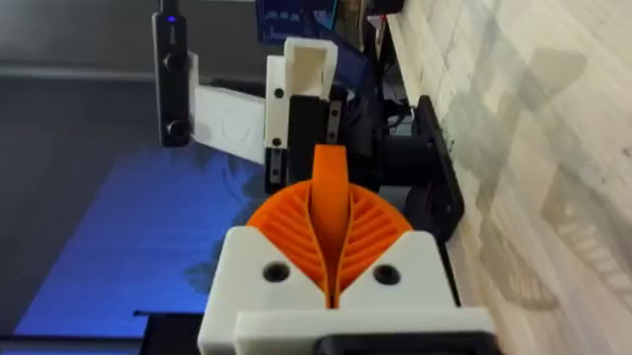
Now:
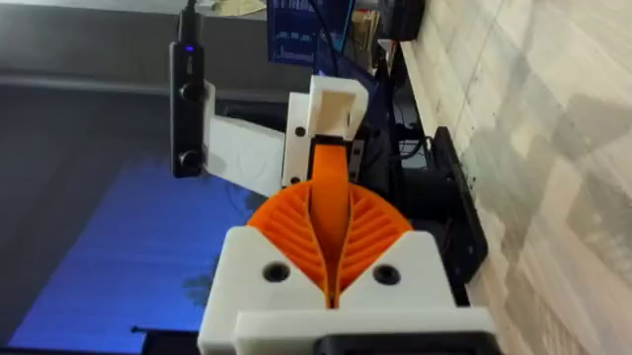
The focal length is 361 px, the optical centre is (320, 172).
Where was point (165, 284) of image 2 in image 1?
[165, 268]
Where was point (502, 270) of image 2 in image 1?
[476, 224]
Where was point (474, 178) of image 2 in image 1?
[453, 141]
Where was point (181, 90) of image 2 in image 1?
[165, 60]
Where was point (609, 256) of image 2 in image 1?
[563, 195]
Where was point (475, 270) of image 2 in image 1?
[453, 229]
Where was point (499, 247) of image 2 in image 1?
[473, 202]
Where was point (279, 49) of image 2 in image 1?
[269, 30]
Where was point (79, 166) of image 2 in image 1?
[74, 155]
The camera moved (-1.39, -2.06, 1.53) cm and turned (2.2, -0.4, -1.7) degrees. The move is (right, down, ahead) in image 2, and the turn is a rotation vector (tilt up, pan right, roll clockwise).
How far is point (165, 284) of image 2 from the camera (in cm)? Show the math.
In image 1: (165, 268)
Lens distortion: small
With the camera's turn undone = (165, 268) rotated by (-2.2, 0.4, 1.7) degrees = (163, 278)
Parallax in y = 278 - 284 = -6 px, too small to triangulate
Depth ~ 176.7 cm
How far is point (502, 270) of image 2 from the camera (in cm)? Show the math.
In image 1: (476, 224)
Lens distortion: small
With the camera's turn undone = (476, 224) rotated by (-2.2, 0.4, 1.7) degrees = (478, 243)
Parallax in y = 243 - 270 = -27 px
Pixels from centre = 243 - 172 = 71 px
Depth = (focal length * move down - pixels from centre * move ahead) / parallax = (361 * (-2.06) - 71 * 1.53) / (-27) = (-743.66 - 108.63) / (-27) = -852.29 / (-27) = 31.6 cm
